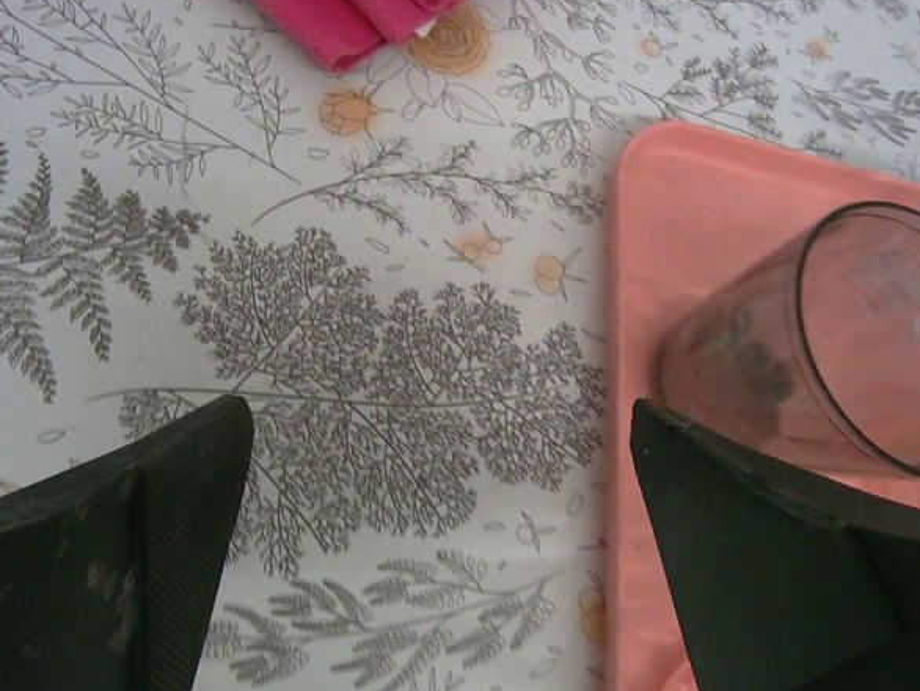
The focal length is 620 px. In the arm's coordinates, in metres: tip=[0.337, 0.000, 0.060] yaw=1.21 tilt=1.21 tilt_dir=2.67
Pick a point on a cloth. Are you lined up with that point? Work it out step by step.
Cloth: at (347, 5)
Spot straight below the gripper: (399, 440)
Offset right in the image ≈ -0.026 m
Offset up in the image ≈ 0.146 m
Image right, in the arm's axes = (cos(yaw), sin(yaw)) = (cos(1.21), sin(1.21)) = (0.353, 0.936)
Image up, in the arm's axes = (-sin(yaw), cos(yaw)) = (-0.936, 0.353)
Move = offset right × image right + offset up × image up = -0.026 × (0.353, 0.936) + 0.146 × (-0.936, 0.353) = (-0.146, 0.027) m
Target = tip + move = (0.337, 0.000) + (-0.146, 0.027) = (0.191, 0.027) m
Length of the move = √((-0.146)² + 0.027²) = 0.148 m
Lined up (within 0.02 m)? 0.148 ≥ 0.02, so no
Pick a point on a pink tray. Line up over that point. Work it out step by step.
Pink tray: at (707, 198)
Spot straight below the gripper: (399, 440)
Offset right in the image ≈ 0.124 m
Offset up in the image ≈ 0.101 m
Image right, in the arm's axes = (cos(yaw), sin(yaw)) = (cos(1.21), sin(1.21)) = (0.353, 0.936)
Image up, in the arm's axes = (-sin(yaw), cos(yaw)) = (-0.936, 0.353)
Move = offset right × image right + offset up × image up = 0.124 × (0.353, 0.936) + 0.101 × (-0.936, 0.353) = (-0.051, 0.152) m
Target = tip + move = (0.337, 0.000) + (-0.051, 0.152) = (0.286, 0.152) m
Length of the move = √((-0.051)² + 0.152²) = 0.160 m
Lined up before the move (within 0.02 m)? 0.160 ≥ 0.02, so no
